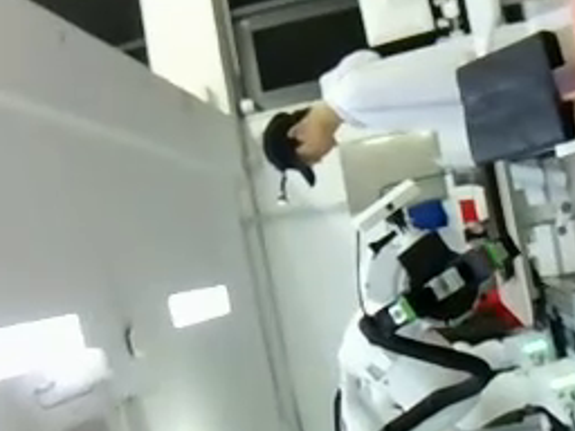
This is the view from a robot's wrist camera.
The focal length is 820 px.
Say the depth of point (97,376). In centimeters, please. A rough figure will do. I'd estimate 334 centimeters.
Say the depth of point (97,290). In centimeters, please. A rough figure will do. I'd estimate 357 centimeters.
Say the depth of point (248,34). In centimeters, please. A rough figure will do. I'd estimate 673 centimeters.
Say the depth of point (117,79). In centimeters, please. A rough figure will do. I'd estimate 439 centimeters.
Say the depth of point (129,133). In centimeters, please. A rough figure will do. I'd estimate 439 centimeters.
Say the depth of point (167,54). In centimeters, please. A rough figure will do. I'd estimate 641 centimeters.
